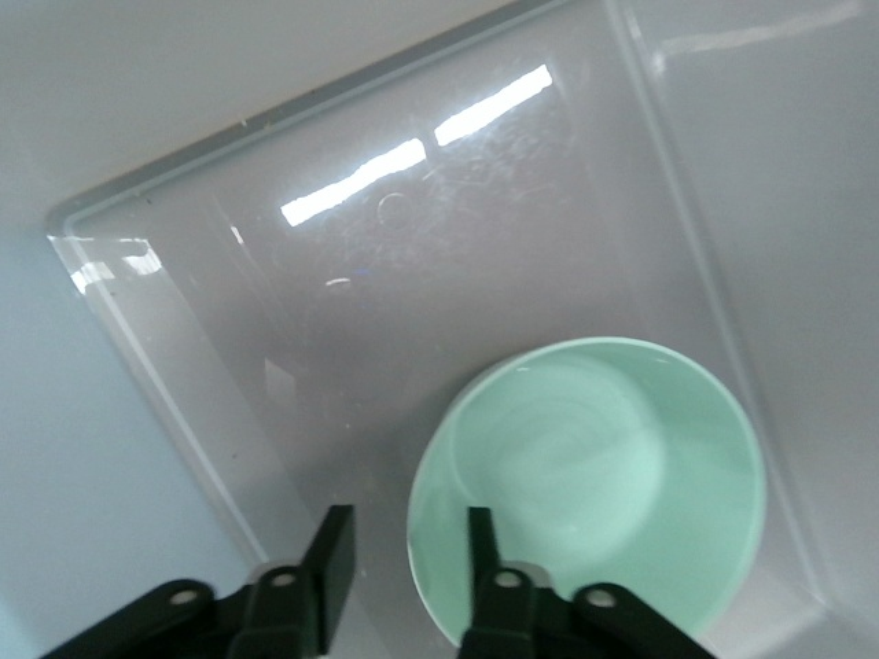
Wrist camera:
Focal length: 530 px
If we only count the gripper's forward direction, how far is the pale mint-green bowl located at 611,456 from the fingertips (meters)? 0.058 meters
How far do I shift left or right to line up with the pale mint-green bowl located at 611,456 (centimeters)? Right: 8.0 centimeters
